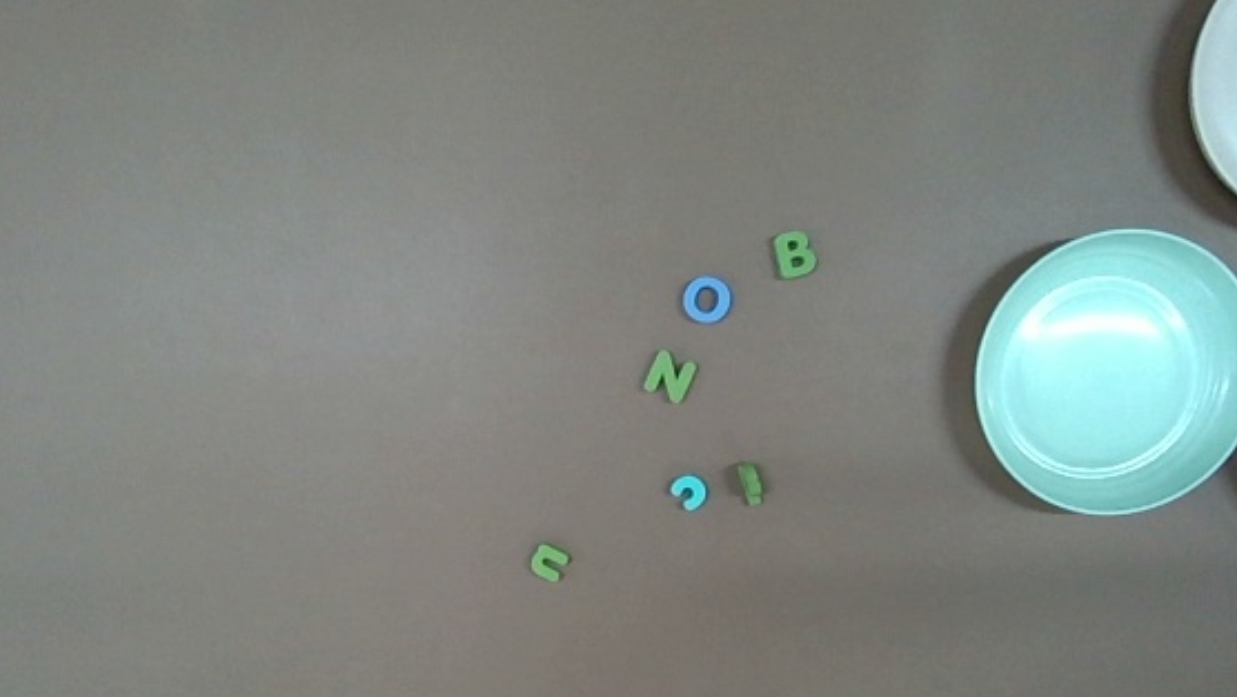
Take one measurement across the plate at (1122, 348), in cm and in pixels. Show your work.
Actual span ≈ 19.8 cm
Edge pixels: (1119, 230), (1119, 513)
Span in the image = 513 - 230 = 283 px
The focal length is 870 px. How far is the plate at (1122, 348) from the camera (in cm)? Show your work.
Distance = focal length × actual span / span in the image = 870 × 19.8 / 283 = 60.9 cm
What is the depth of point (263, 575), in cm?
66.2
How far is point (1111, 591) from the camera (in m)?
0.645
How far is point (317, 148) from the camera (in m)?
0.617
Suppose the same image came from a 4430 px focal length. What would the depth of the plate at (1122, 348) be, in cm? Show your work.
Distance = focal length × actual span / span in the image = 4430 × 19.8 / 283 = 309.9 cm
